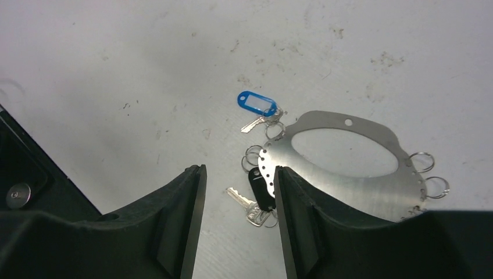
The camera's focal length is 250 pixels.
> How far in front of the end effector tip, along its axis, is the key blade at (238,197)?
44 mm
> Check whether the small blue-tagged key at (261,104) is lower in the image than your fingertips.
no
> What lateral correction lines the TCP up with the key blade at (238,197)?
3 mm left
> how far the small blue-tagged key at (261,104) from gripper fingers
162 mm
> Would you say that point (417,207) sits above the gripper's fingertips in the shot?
no
